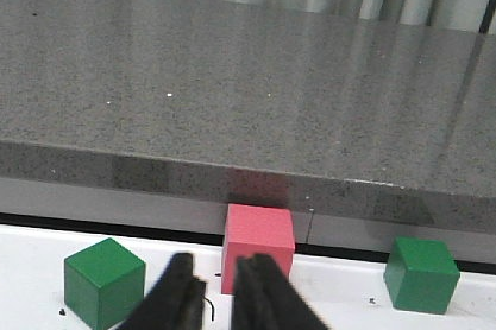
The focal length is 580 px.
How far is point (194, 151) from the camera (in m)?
0.566
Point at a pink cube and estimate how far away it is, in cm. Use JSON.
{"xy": [256, 229], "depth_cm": 52.2}
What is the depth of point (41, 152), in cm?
54.5
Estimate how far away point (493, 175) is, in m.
0.600
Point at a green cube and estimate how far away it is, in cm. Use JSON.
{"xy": [105, 275], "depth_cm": 46.1}
